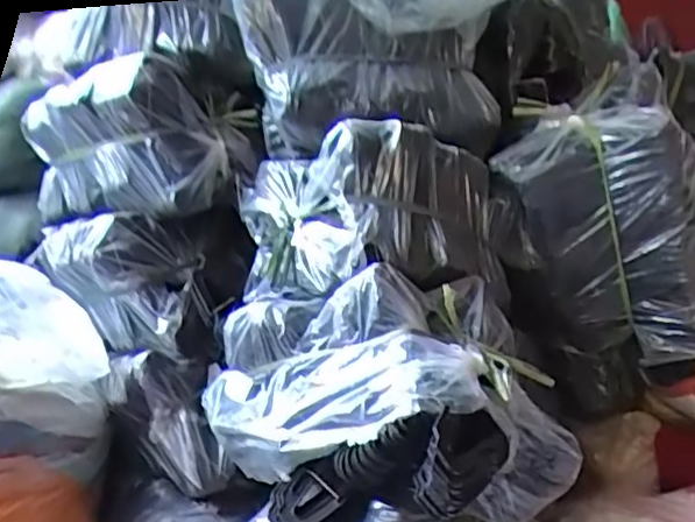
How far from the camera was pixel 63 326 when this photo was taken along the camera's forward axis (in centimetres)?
100.9

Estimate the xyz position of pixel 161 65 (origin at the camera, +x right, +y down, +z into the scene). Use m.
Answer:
(-0.336, -0.352, 1.210)

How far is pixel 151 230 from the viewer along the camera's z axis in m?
1.17

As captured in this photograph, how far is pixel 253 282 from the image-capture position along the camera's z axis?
1.11m

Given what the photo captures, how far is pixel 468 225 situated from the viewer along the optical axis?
110.4 centimetres

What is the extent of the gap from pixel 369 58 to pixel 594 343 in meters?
0.65

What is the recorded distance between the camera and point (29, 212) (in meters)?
1.37

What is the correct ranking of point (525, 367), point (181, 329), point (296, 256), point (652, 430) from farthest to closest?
point (652, 430) > point (181, 329) > point (296, 256) > point (525, 367)

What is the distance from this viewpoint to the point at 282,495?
807mm

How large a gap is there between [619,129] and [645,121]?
54mm

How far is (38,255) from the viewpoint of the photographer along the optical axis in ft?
4.40

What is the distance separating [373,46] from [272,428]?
623mm

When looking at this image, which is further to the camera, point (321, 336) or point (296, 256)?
point (296, 256)

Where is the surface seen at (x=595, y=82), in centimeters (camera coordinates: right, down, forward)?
(50.1, -36.1, 135.6)

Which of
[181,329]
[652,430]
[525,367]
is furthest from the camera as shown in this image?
[652,430]

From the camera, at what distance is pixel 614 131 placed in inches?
46.36

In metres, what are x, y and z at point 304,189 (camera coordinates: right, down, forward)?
(-0.069, -0.114, 1.073)

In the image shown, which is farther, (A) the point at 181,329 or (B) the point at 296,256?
(A) the point at 181,329

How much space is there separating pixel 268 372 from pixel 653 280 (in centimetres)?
65.8

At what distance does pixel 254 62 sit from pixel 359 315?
490mm

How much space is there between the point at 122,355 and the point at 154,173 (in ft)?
1.05

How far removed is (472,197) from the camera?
1059 mm

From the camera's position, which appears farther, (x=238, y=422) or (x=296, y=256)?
(x=296, y=256)
